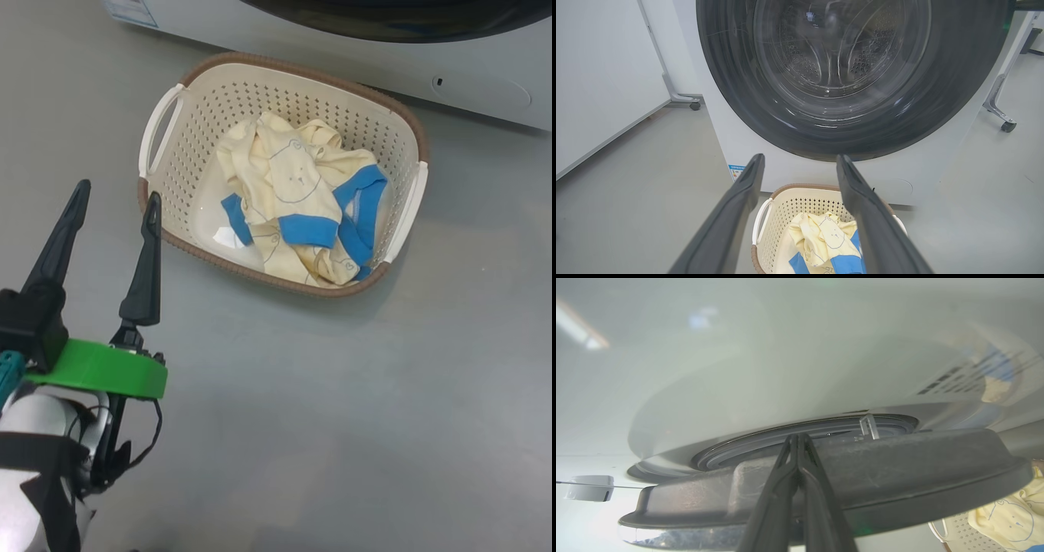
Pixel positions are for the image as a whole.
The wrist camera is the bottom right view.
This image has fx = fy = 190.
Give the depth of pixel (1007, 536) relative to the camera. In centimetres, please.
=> ~30.4 centimetres.
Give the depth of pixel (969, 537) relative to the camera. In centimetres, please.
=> ~41.0 centimetres.
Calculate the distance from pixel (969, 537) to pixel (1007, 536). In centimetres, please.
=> ~12.7 centimetres.
